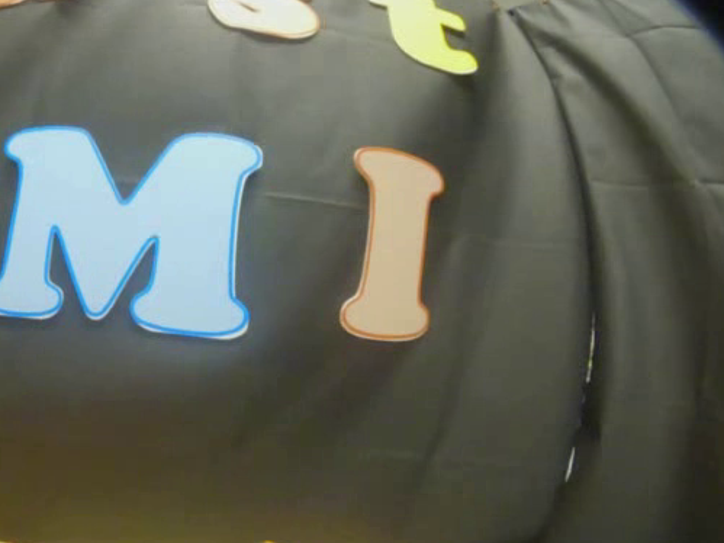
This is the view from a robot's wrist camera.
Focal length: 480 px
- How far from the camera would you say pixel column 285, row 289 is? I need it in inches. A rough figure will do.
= 23
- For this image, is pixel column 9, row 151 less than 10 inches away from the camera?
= no
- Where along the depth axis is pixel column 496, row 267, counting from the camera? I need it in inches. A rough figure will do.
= 30
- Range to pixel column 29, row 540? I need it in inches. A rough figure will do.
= 15
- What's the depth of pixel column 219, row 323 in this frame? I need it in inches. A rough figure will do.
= 22
